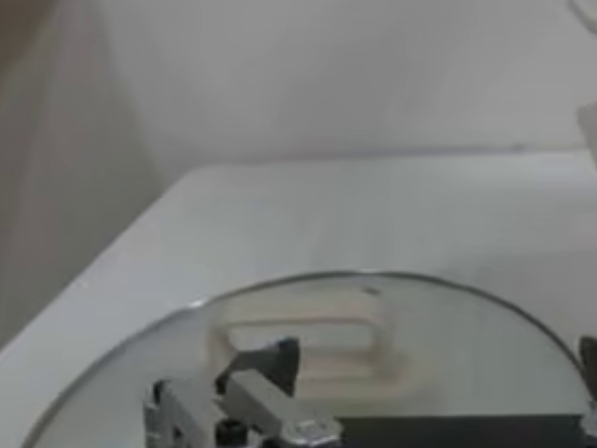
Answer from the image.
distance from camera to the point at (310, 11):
65.2 centimeters.
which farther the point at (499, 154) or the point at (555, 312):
The point at (499, 154).
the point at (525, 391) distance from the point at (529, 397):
0.6 centimeters.
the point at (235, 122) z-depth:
71.5 centimeters.
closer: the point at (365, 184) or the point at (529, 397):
The point at (529, 397).
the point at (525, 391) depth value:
35.2 centimeters.
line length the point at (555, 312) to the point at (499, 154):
27.2 centimeters.
